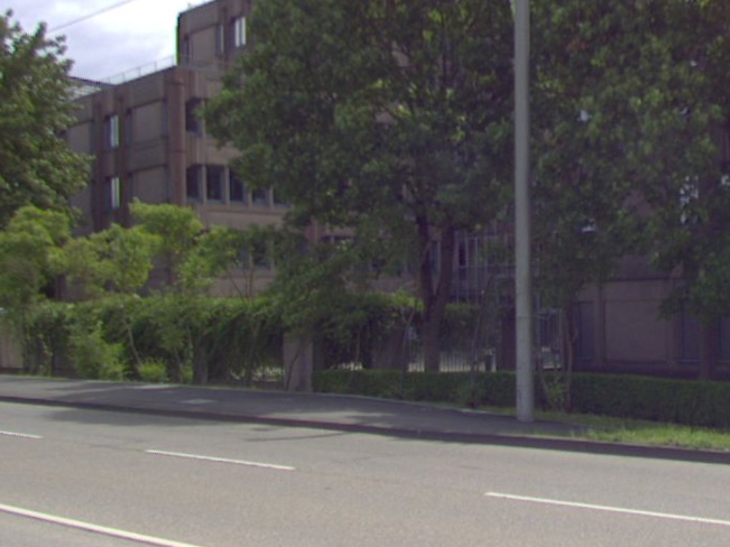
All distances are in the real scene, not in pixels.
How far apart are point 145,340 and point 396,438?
1790cm

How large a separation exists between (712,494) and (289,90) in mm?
14579

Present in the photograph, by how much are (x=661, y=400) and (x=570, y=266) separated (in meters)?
2.90

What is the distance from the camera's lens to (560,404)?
20930 millimetres

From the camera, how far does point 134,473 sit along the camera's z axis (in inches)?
499

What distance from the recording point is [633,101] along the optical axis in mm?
16353

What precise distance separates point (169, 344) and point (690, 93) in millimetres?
15983

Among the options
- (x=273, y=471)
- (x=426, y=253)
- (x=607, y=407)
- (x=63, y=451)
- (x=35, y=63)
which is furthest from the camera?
(x=35, y=63)

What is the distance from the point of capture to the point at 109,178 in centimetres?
5829

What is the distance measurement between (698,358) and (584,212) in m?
13.3

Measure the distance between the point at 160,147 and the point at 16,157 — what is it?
723 cm

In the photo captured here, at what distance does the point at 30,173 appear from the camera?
4853 cm

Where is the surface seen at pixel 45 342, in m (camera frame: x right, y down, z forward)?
(-8.87, 1.91, 33.35)

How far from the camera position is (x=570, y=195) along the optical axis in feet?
58.6

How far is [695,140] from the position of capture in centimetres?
1619

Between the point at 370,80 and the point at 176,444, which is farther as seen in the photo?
the point at 370,80

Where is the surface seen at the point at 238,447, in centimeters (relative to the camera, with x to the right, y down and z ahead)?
(-165, 229, 1544)

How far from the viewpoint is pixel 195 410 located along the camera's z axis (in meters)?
21.0

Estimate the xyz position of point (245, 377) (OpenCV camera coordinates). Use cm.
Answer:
(-305, 265, 3008)

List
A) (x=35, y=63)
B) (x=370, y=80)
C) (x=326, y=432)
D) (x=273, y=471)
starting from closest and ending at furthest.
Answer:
(x=273, y=471) < (x=326, y=432) < (x=370, y=80) < (x=35, y=63)

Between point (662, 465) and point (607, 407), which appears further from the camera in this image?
point (607, 407)

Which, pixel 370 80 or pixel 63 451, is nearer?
pixel 63 451

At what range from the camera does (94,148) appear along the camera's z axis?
59.4 m
